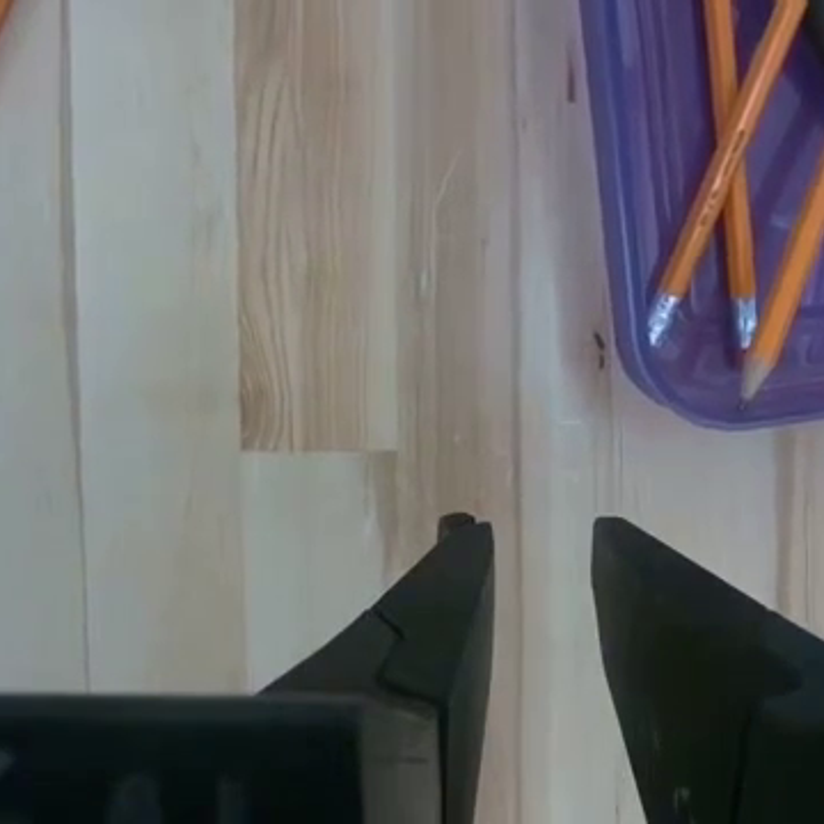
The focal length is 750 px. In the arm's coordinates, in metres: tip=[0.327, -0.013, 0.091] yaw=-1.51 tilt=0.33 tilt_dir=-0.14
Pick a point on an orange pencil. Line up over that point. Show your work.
Orange pencil: at (774, 46)
Going straight down, the gripper lands at: (487, 469)
Error right in the picture ≈ 0.075 m
Error up in the picture ≈ 0.115 m
Picture right, in the arm's axes = (cos(yaw), sin(yaw)) = (cos(-1.51), sin(-1.51)) = (0.061, -0.998)
Picture up, in the arm's axes = (-sin(yaw), cos(yaw)) = (0.998, 0.061)
Move = error right * picture right + error up * picture up = 0.075 * (0.061, -0.998) + 0.115 * (0.998, 0.061) = (0.119, -0.068) m
Goal = tip + move = (0.327, -0.013) + (0.119, -0.068) = (0.446, -0.081) m
Distance to move = sqrt(0.119^2 + (-0.068)^2) = 0.137 m
Lined up before moving (within 0.02 m)? 0.137 >= 0.02, so no
